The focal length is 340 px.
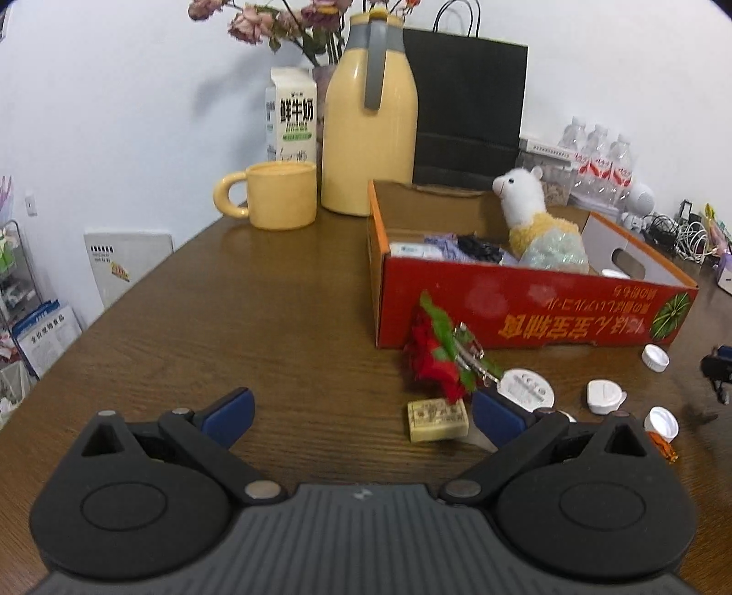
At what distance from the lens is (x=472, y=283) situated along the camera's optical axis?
0.206 meters

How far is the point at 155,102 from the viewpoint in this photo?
636 millimetres

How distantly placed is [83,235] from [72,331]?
19.84 inches

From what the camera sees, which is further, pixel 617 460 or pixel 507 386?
pixel 507 386

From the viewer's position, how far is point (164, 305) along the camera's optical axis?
271mm

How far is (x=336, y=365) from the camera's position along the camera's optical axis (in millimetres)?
223

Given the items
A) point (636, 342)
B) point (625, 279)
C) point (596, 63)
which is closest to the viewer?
point (625, 279)

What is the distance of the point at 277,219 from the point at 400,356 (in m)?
0.273

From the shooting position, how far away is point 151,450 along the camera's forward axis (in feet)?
0.260

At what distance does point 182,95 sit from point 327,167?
51.8 cm

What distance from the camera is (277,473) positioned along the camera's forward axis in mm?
153

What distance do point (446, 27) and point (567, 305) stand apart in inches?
24.81

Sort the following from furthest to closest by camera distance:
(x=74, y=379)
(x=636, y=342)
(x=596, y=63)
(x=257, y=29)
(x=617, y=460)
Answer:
(x=596, y=63) > (x=257, y=29) > (x=636, y=342) > (x=74, y=379) > (x=617, y=460)

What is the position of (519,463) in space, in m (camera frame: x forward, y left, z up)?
(0.067, -0.036, -0.037)

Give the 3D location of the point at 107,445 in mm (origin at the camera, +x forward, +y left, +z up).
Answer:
(71, 73, -40)

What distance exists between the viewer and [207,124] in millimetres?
668

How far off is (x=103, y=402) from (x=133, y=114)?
0.872m

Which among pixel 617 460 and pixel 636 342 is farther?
pixel 636 342

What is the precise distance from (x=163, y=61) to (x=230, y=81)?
0.740 feet

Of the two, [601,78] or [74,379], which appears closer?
[74,379]

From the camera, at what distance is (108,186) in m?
0.767

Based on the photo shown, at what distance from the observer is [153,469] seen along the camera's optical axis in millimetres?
57

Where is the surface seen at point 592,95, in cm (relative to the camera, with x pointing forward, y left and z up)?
(51.8, -50.5, 46.3)
